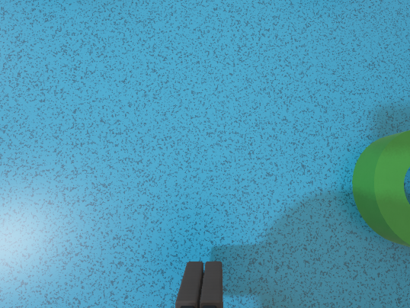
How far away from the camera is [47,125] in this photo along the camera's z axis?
0.147m

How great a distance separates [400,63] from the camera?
159 millimetres

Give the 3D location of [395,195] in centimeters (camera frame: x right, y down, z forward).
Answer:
(9.7, 2.1, 12.9)

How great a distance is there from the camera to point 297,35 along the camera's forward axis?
0.521ft

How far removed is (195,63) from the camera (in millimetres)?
154

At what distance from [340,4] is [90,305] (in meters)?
0.228

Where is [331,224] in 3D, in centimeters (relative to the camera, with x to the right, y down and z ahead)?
(7.2, 4.0, 14.5)

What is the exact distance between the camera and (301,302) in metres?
0.140

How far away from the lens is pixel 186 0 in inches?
6.27

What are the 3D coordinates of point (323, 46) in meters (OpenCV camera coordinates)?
(0.075, -0.067, 0.158)

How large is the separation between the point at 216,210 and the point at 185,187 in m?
0.021

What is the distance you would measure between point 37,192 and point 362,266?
0.181 m

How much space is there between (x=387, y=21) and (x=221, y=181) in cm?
15.1

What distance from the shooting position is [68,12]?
0.156m

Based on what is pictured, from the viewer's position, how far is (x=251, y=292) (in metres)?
0.140

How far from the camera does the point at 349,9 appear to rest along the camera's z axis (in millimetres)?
162
